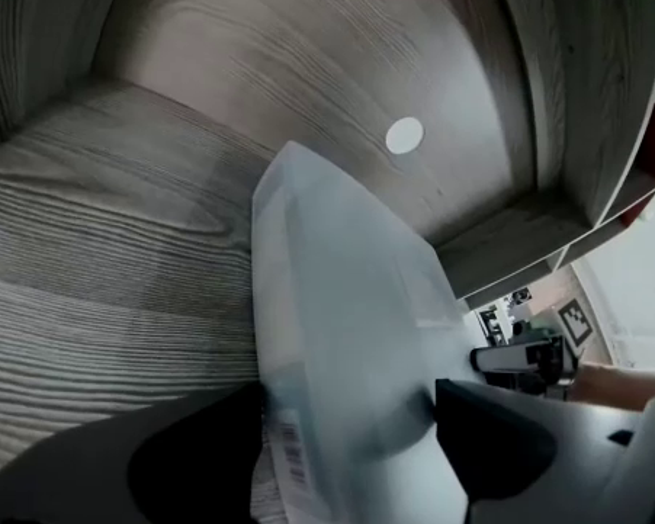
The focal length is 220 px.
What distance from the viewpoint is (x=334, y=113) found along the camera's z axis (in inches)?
8.08

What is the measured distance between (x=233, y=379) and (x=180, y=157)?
0.500ft

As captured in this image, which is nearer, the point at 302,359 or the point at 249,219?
the point at 302,359

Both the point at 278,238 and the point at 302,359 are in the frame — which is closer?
the point at 302,359

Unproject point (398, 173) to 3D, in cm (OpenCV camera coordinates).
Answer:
(9.7, -12.4, 28.5)

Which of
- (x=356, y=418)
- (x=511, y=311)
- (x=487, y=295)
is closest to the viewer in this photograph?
(x=356, y=418)

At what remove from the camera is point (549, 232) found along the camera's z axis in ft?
0.995

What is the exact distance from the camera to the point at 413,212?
1.188 ft

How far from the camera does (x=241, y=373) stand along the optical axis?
101mm

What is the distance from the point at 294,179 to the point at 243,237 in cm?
6.6

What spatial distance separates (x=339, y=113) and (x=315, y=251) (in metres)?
0.192

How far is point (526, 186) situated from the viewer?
323 millimetres

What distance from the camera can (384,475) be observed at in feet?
0.170

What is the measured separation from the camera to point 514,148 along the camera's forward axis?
0.828ft

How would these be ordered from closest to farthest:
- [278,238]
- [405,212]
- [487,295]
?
[278,238]
[405,212]
[487,295]

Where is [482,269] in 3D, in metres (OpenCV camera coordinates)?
(0.319, 0.011, 0.390)

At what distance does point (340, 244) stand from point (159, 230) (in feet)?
0.330

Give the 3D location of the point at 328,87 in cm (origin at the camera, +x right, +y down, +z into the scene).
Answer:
(-0.1, -16.6, 18.1)

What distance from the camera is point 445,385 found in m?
0.067

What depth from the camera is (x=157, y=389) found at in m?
0.073

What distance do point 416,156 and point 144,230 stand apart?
294 mm

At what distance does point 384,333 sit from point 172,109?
238 millimetres

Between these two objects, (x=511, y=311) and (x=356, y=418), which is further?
(x=511, y=311)
